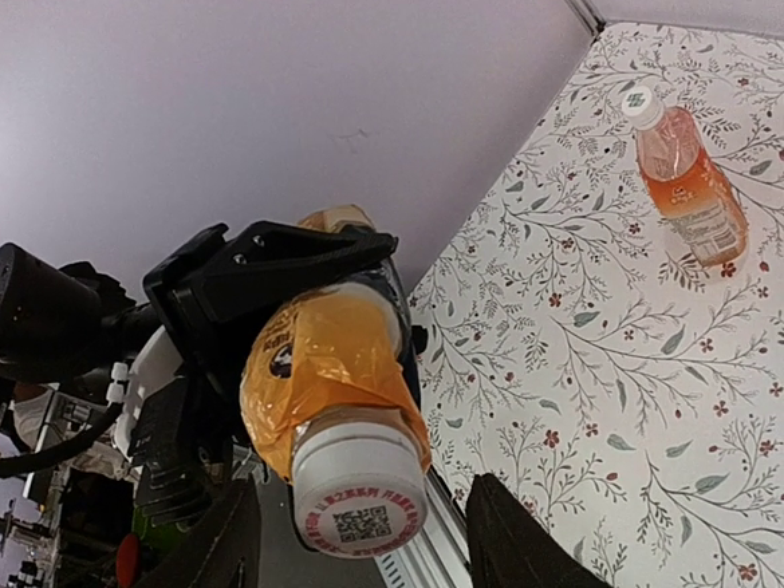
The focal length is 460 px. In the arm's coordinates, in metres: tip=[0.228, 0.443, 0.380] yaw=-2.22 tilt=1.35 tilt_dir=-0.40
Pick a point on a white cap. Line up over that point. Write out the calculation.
White cap: at (359, 488)
Going straight down, the gripper lands at: (363, 497)
Offset right in the image ~ 0.009 m
Offset up in the image ~ -0.002 m
Image right, in the arm's axes = (cos(yaw), sin(yaw)) = (cos(-2.22), sin(-2.22)) = (-0.605, -0.797)
Image up, in the arm's axes = (-sin(yaw), cos(yaw)) = (0.797, -0.605)
Move = offset right * image right + offset up * image up = 0.009 * (-0.605, -0.797) + (-0.002) * (0.797, -0.605) = (-0.007, -0.006) m
New position = tip + move = (0.228, 0.443) + (-0.007, -0.006) = (0.221, 0.437) m
Distance to move = sqrt((-0.007)**2 + (-0.006)**2) = 0.009 m
Lined up before the move (within 0.02 m)? 0.009 < 0.02, so yes
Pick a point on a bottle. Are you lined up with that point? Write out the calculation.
Bottle: at (690, 192)
Going straight down, the gripper lands at: (363, 497)
Offset right in the image ~ 0.130 m
Offset up in the image ~ 0.209 m
Image right, in the arm's axes = (cos(yaw), sin(yaw)) = (cos(-2.22), sin(-2.22)) = (-0.605, -0.797)
Image up, in the arm's axes = (-sin(yaw), cos(yaw)) = (0.797, -0.605)
Move = offset right * image right + offset up * image up = 0.130 * (-0.605, -0.797) + 0.209 * (0.797, -0.605) = (0.088, -0.230) m
New position = tip + move = (0.228, 0.443) + (0.088, -0.230) = (0.316, 0.213) m
Distance to move = sqrt(0.088**2 + (-0.230)**2) = 0.246 m
Lined up (within 0.02 m)? 0.246 >= 0.02, so no
